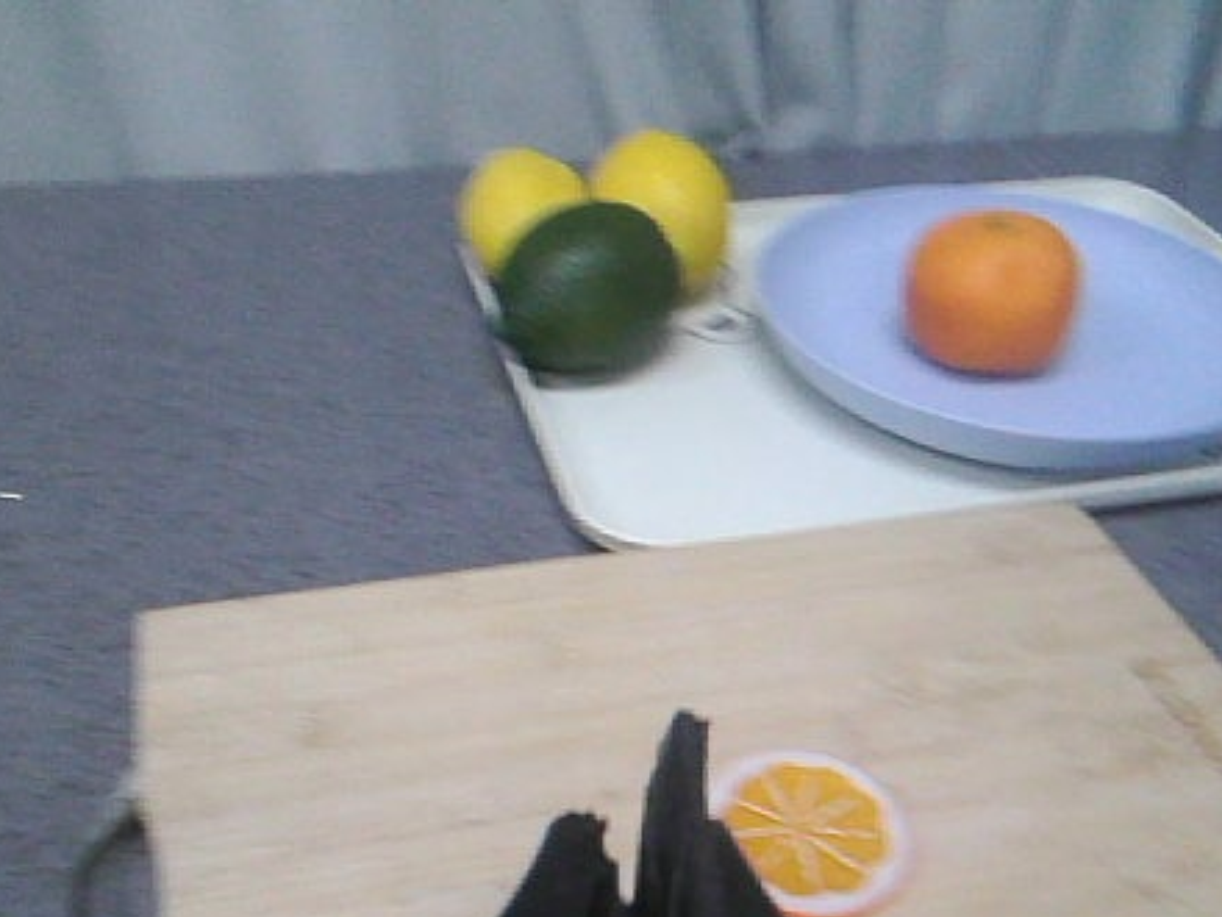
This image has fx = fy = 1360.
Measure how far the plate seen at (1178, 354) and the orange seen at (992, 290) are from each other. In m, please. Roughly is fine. About 0.12 metres apart.
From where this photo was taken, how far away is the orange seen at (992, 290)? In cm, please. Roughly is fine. The camera is 55 centimetres from the orange seen at (992, 290).
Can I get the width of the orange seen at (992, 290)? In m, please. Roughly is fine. I'd say 0.07 metres.
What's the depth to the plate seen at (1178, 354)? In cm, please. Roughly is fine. Close to 62 centimetres.
